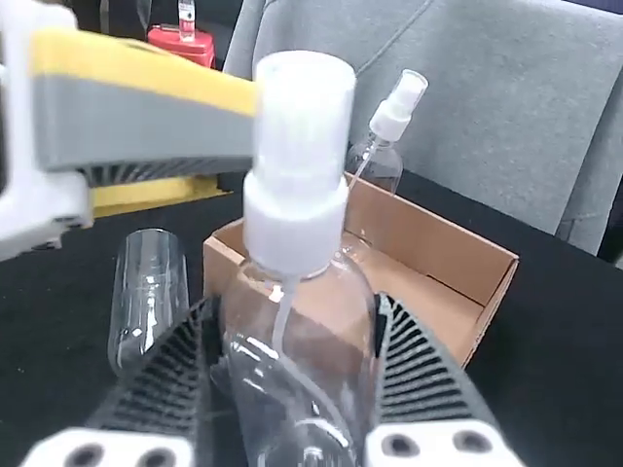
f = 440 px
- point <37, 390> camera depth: 22.8 cm
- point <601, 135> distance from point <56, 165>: 51.3 cm
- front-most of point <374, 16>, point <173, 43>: point <374, 16>
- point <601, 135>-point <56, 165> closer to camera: point <56, 165>
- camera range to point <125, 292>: 24.8 cm
